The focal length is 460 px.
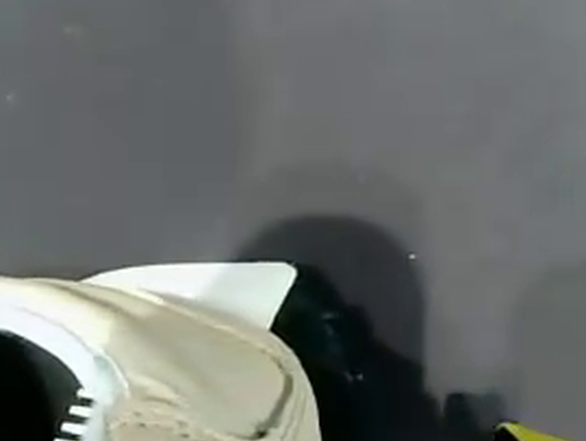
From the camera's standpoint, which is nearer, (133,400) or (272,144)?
(133,400)

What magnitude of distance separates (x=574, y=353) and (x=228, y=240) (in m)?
0.133

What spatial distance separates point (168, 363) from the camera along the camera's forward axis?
71mm

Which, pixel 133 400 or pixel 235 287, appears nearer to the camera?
pixel 133 400

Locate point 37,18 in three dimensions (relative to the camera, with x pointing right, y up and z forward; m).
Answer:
(-0.119, 0.095, 0.173)

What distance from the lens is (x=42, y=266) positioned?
6.33 inches

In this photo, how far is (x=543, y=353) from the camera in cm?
14.3

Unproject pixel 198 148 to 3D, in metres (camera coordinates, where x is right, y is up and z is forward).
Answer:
(-0.034, 0.026, 0.160)

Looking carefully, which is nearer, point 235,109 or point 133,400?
point 133,400

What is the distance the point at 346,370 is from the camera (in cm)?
14.8

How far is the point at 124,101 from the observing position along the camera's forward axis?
6.47 inches

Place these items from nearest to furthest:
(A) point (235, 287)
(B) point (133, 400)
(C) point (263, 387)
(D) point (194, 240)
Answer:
(B) point (133, 400)
(C) point (263, 387)
(A) point (235, 287)
(D) point (194, 240)

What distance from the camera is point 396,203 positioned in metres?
0.153

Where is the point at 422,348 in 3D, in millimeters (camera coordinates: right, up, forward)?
(44, -43, 147)

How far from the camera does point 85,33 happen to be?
0.169 meters

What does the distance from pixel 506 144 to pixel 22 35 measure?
0.694 ft

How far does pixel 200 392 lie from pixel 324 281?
87 millimetres

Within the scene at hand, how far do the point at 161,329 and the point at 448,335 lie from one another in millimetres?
102

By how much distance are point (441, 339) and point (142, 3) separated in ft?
0.576

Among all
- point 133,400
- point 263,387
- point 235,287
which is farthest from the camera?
point 235,287

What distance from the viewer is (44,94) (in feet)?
0.552

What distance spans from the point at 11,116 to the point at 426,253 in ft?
0.586

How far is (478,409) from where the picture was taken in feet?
0.469
